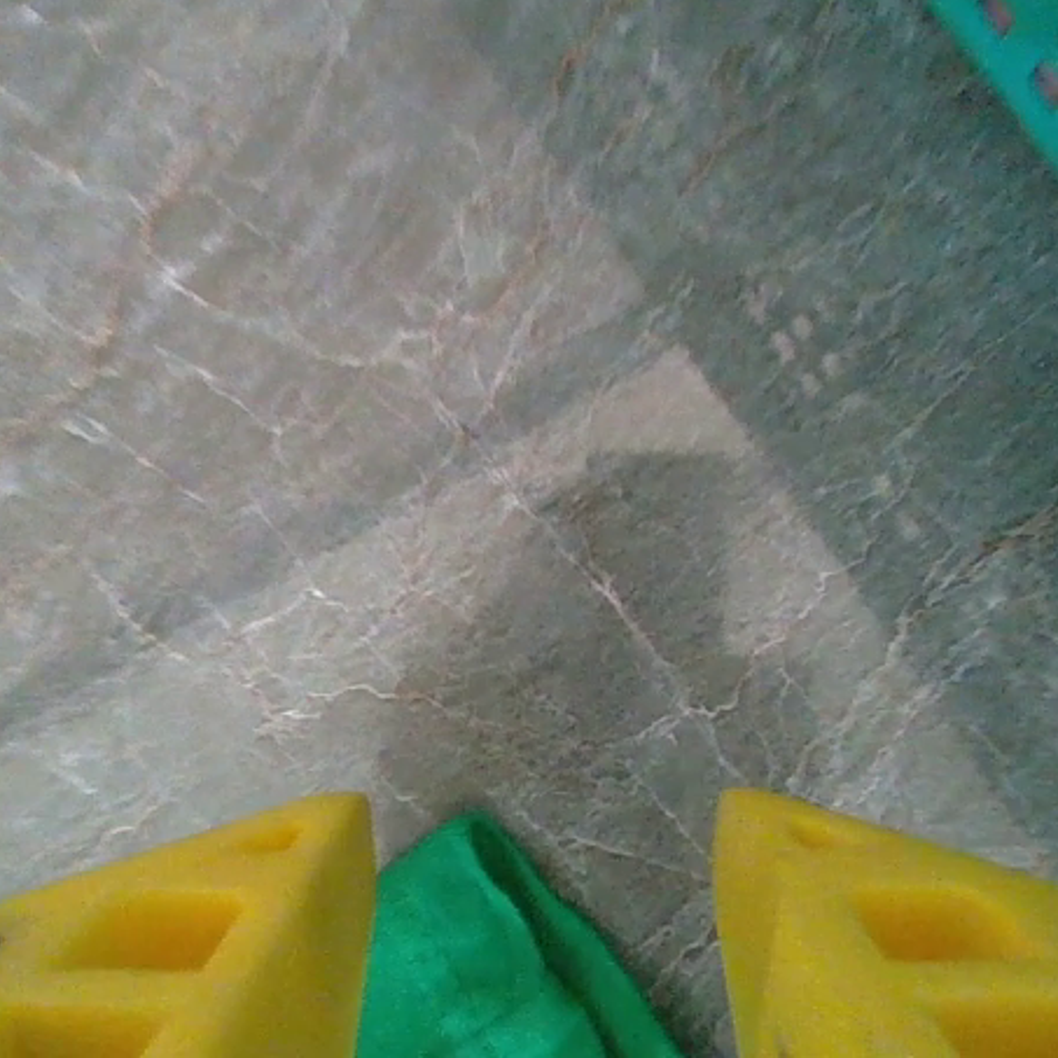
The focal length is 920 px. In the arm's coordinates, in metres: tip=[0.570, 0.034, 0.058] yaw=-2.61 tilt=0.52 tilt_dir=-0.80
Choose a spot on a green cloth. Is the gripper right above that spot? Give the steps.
Green cloth: at (486, 954)
Going straight down, the gripper lands at: (573, 757)
Gap right in the picture ≈ -0.012 m
Gap up in the picture ≈ -0.027 m
Picture right, in the arm's axes = (cos(yaw), sin(yaw)) = (cos(-2.61), sin(-2.61)) = (-0.862, -0.507)
Picture up, in the arm's axes = (-sin(yaw), cos(yaw)) = (0.507, -0.862)
Move = gap right × picture right + gap up × picture up = -0.012 × (-0.862, -0.507) + (-0.027) × (0.507, -0.862) = (-0.003, 0.029) m
Goal = tip + move = (0.570, 0.034) + (-0.003, 0.029) = (0.567, 0.063) m
Length of the move = √((-0.003)² + 0.029²) = 0.029 m
Lined up (within 0.02 m)? 0.029 ≥ 0.02, so no
